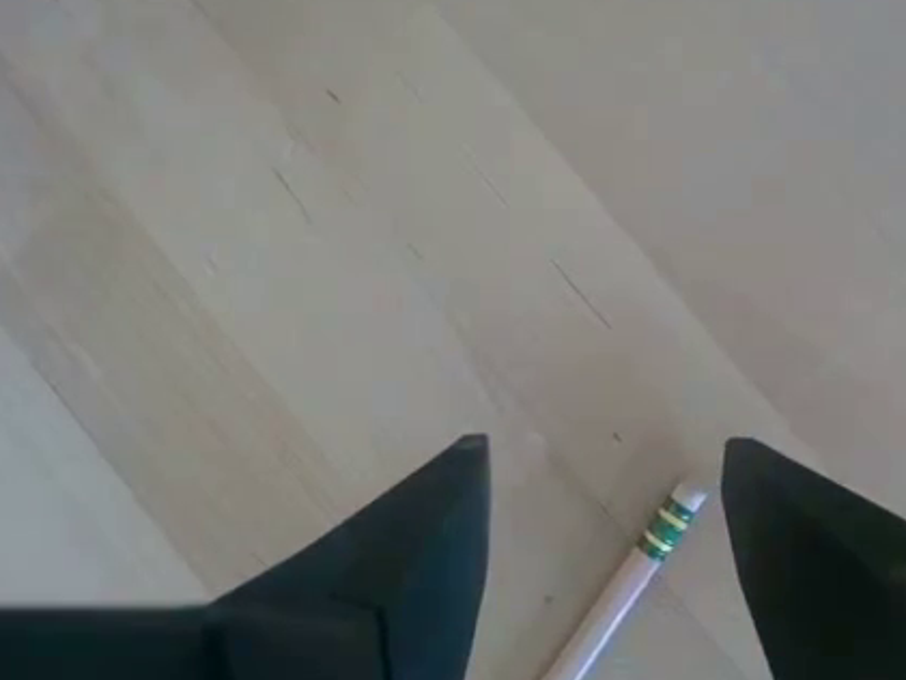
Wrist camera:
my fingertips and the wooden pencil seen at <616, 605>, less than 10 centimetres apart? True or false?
true

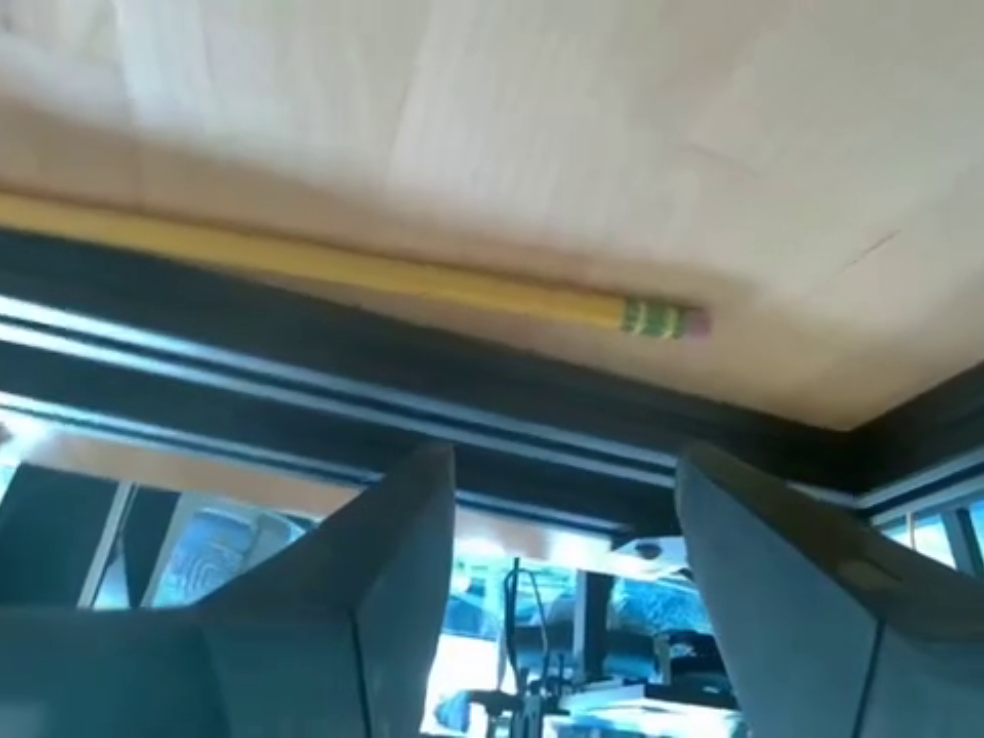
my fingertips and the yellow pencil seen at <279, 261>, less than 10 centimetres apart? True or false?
true

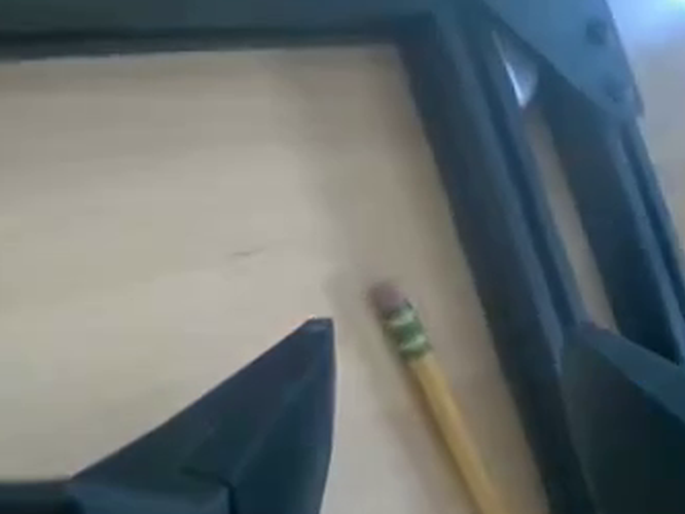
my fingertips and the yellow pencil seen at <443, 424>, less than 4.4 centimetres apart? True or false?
false

